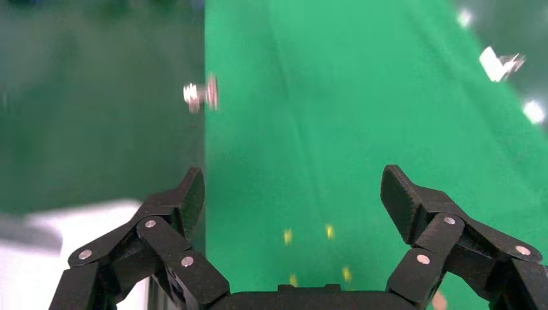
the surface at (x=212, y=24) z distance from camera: 64.0 cm
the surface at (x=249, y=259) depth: 40.1 cm
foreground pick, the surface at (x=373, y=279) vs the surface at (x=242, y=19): The surface at (x=373, y=279)
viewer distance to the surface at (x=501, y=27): 54.8 cm
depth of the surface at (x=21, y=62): 134.9 cm
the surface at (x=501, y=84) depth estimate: 48.6 cm
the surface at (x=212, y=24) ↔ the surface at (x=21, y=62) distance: 130.6 cm
